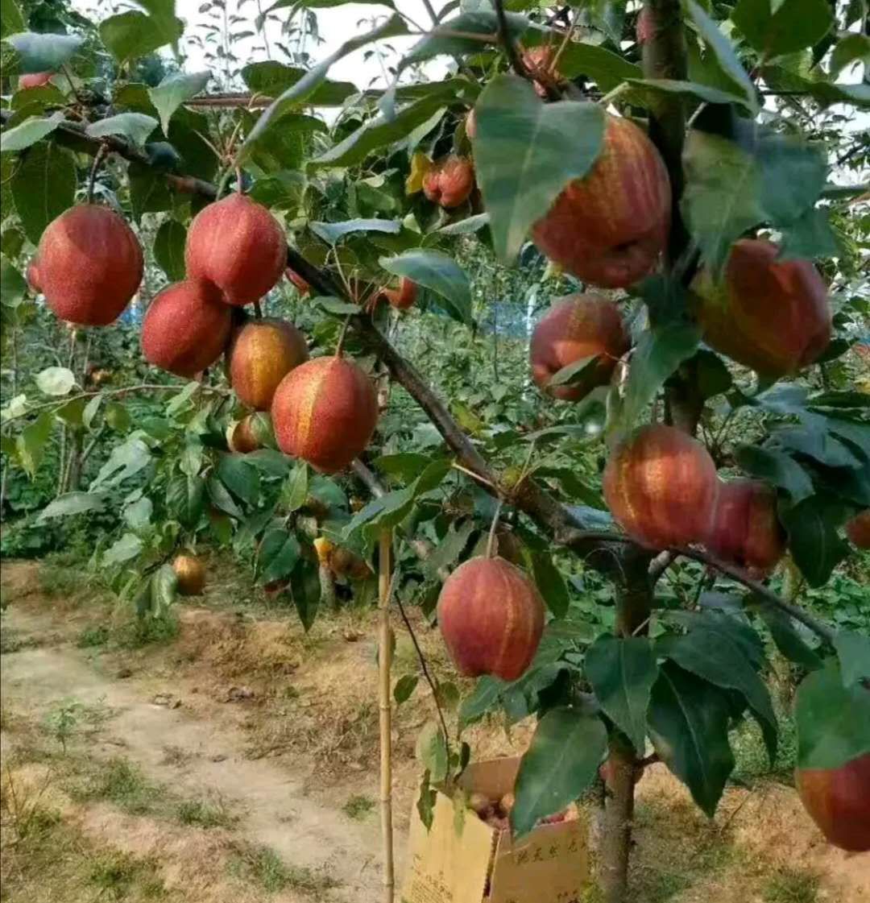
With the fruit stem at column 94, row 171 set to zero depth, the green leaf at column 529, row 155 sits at -28 centimeters.
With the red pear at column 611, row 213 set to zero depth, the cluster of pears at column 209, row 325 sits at 29 centimeters.
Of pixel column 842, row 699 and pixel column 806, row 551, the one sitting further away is pixel column 806, row 551.
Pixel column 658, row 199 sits 89 centimeters from the camera.
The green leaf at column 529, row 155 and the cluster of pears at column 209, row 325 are 41 centimeters apart.
